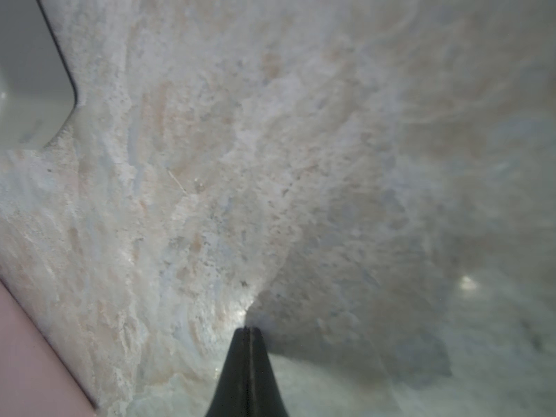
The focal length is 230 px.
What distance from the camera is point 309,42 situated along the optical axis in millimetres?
62

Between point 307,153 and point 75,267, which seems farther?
point 75,267

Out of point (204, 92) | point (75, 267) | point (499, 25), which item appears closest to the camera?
point (499, 25)

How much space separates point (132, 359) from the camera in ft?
0.444

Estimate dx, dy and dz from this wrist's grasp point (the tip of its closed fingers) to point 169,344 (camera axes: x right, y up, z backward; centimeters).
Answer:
(-4.4, -1.8, -2.5)

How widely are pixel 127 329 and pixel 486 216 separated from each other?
0.545 ft

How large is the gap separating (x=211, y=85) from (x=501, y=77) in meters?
0.070

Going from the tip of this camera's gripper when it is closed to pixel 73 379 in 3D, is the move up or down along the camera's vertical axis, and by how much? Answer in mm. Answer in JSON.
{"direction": "down", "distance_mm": 85}

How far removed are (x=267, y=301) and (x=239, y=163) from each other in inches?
1.95

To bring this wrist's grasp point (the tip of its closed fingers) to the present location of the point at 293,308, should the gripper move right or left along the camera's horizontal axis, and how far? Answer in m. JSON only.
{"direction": "right", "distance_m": 0.019}

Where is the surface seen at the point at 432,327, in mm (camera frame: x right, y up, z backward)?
(43, -32, -73)

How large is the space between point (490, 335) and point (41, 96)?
164mm

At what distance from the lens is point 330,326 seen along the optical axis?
8.3cm

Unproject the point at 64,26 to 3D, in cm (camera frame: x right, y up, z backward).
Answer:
(-8.6, 6.9, -8.3)

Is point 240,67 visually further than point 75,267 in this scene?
No

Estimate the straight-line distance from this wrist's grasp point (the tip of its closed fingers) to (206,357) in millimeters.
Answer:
33

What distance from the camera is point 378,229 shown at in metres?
0.070

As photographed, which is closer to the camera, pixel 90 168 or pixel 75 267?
pixel 90 168

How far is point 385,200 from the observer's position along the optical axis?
6.7cm

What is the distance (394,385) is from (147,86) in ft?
0.421

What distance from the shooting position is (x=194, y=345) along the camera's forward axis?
111 mm

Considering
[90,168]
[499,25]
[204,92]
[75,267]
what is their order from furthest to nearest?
[75,267] > [90,168] > [204,92] > [499,25]

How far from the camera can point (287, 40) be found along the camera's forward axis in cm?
6.3

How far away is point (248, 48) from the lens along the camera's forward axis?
66 millimetres

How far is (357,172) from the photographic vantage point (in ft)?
0.221

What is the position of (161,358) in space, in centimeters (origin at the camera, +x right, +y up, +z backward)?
(-6.7, -8.0, -12.4)

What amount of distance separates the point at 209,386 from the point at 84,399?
0.491 feet
